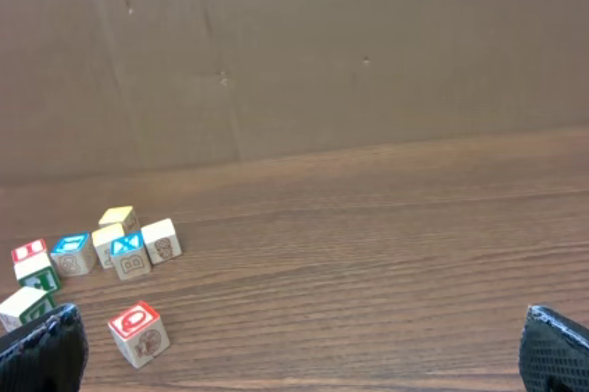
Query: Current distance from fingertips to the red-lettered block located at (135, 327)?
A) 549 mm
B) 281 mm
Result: B
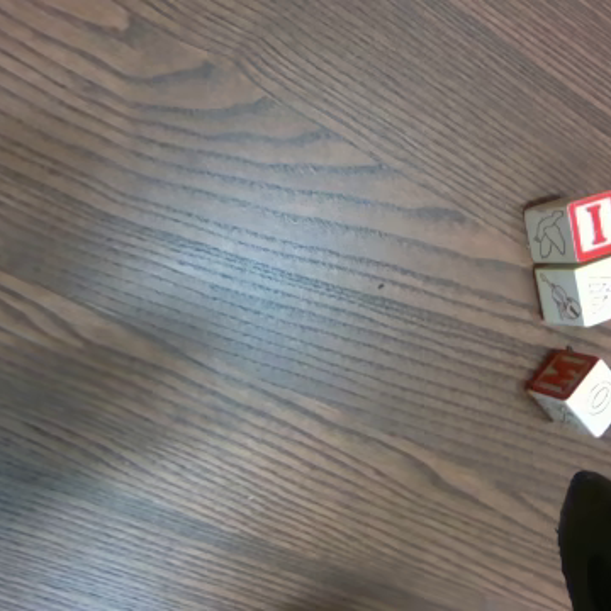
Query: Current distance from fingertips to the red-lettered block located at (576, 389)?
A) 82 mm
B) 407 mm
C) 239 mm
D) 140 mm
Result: C
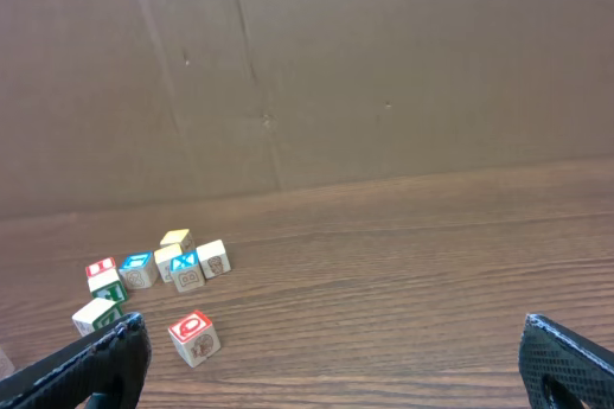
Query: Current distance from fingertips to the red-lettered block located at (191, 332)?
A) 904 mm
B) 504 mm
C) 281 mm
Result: C
